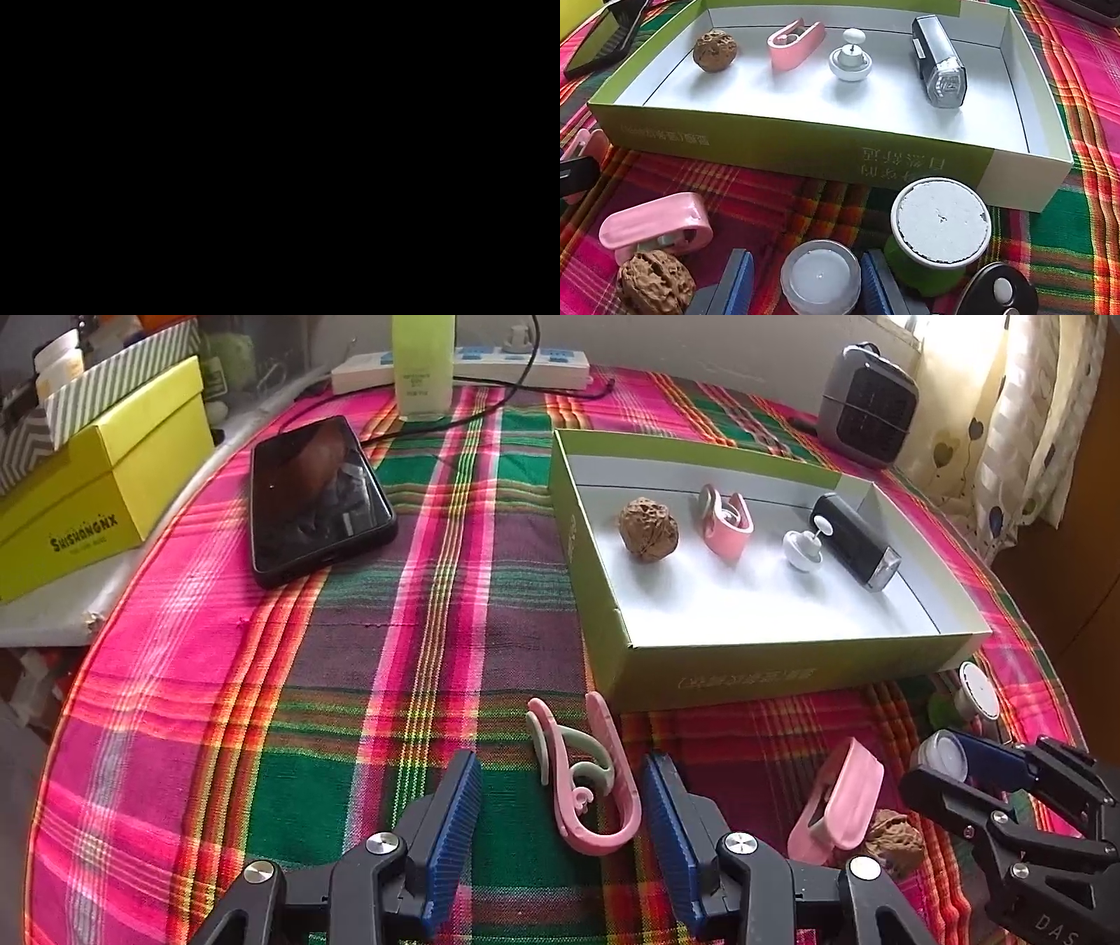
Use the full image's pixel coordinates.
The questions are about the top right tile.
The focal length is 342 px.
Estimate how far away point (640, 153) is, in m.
0.183
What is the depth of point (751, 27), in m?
0.259
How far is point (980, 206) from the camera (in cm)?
10.2
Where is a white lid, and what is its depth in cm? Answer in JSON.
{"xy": [939, 223], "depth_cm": 10.1}
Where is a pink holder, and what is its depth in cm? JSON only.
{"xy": [657, 226], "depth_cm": 12.4}
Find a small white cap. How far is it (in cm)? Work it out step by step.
Position in the image: (820, 287)
Edge pixels: (780, 282), (861, 282)
Size in the image = 861 - 780 = 81 px
Actual size ≈ 2.7 cm
Distance = focal length × actual size / size in the image = 342 × 2.7 / 81 = 11.4 cm
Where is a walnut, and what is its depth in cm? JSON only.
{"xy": [653, 287], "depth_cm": 10.6}
